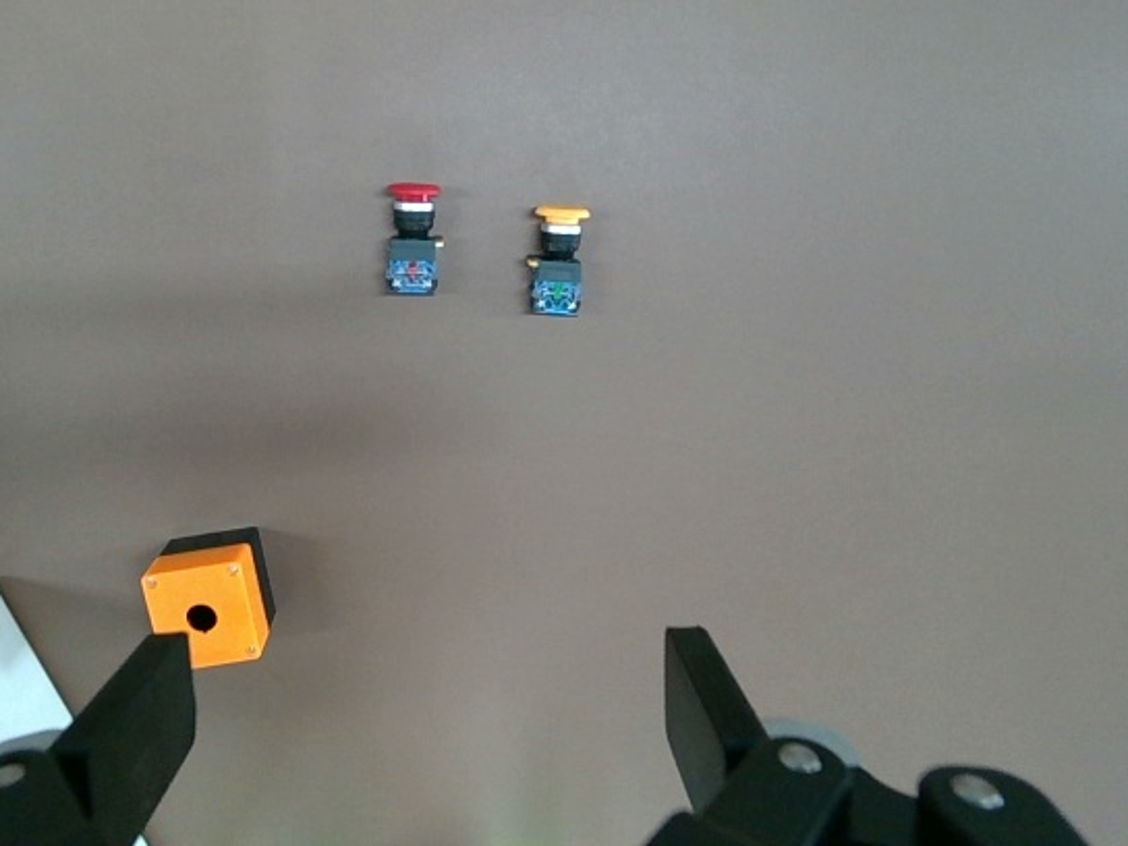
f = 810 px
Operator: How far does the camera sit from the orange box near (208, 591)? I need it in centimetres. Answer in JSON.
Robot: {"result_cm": 57.0}
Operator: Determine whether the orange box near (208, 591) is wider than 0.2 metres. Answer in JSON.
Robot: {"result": false}
